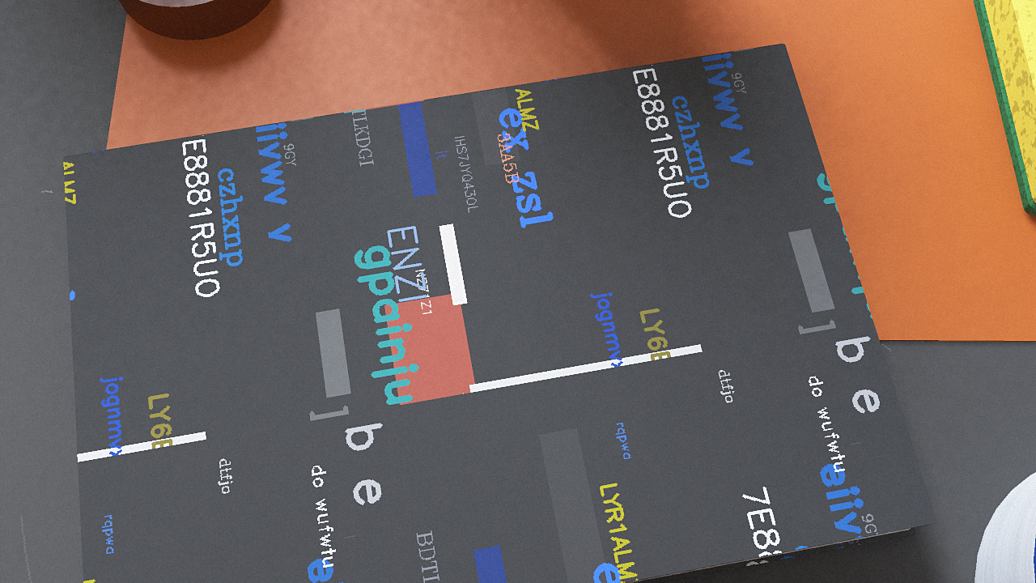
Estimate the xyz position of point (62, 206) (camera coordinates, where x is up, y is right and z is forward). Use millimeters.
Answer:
(27, -147, 371)

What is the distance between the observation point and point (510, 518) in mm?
316

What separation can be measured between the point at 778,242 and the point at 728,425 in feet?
0.196

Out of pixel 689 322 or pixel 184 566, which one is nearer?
pixel 184 566

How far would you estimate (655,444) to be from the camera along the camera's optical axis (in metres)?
0.324

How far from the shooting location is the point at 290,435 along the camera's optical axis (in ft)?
1.064

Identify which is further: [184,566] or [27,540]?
[27,540]

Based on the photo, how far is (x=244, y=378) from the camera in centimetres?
33.0

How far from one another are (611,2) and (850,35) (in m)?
0.083

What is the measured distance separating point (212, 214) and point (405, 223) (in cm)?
5.9

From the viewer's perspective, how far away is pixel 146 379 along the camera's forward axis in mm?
330

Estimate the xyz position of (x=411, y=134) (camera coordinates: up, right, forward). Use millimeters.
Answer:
(49, -33, 360)

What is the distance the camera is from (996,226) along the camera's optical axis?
1.215ft

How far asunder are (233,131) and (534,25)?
0.110 metres

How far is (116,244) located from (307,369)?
0.071 metres

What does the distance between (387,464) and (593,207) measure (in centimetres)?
9.9

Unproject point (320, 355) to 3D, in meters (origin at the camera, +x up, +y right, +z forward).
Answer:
(-0.018, -0.057, 0.333)

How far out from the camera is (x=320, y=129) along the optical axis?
0.360 meters

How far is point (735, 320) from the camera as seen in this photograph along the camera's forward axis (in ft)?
1.109

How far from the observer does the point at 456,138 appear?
360 millimetres
